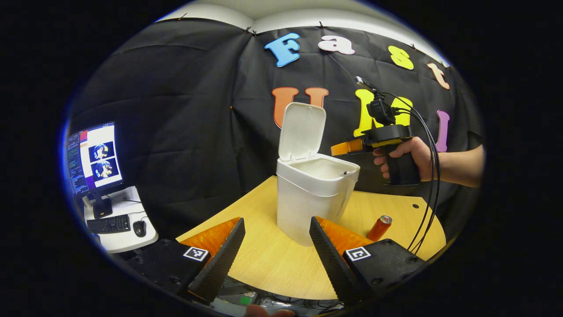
(1) How much distance separates the camera from the bin near (314,198) (centimetres)? Just the number.
Solution: 31.3
(2) From the camera, how far is the light wooden desk near (264,259) (centimetres)? Just the number.
Solution: 31.5
(3) How much distance lies between the light wooden desk near (264,259) and the bin near (314,198), point to point (centimetres)? Just the number.
Solution: 25.7
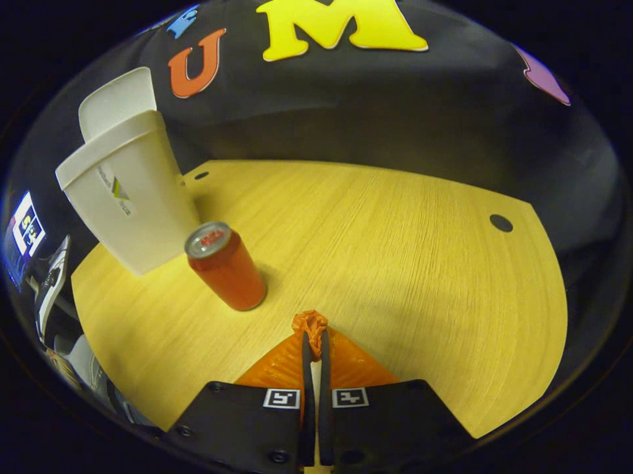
(4) How much distance separates the camera from point (336,253) (centimetres)? Just the number.
Solution: 29.0
(5) From the camera, how far is the red pop can near (225,265) (centimetres)? Just the number.
Solution: 17.7
(6) How much distance lies between the red pop can near (225,265) and point (309,214), point to point (centimetres)? Just the number.
Solution: 21.2
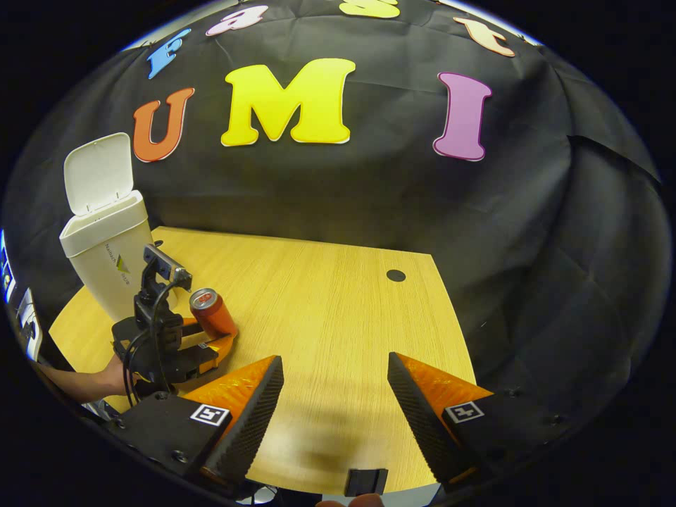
(7) How much distance separates the camera from the desk near (334,309) (centimetres)? Just the number.
Solution: 47.2
(8) From the camera, how far is point (210,282) (centimetres)? Just the number.
Solution: 50.7
(9) How much distance lies between the can near (212,314) and the desk near (334,309), point to point (centimetres)? Just the number.
Solution: 25.7
